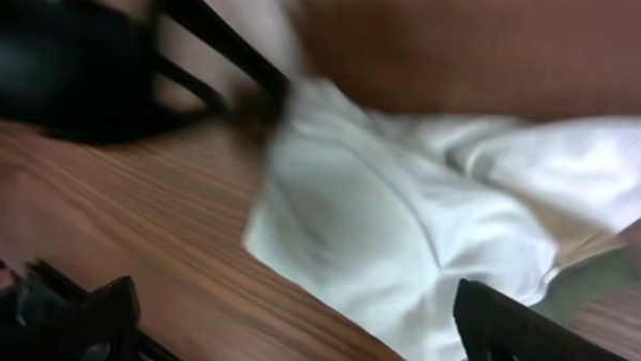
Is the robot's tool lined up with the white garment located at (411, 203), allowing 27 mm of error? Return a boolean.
False

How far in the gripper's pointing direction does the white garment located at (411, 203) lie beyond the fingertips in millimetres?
Along the gripper's pointing direction, the white garment located at (411, 203) lies ahead of the fingertips by 99 mm.

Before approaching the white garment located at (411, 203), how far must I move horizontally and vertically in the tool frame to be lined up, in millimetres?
To center the white garment located at (411, 203) on the tool axis, the gripper moves 61 mm right and 28 mm down.

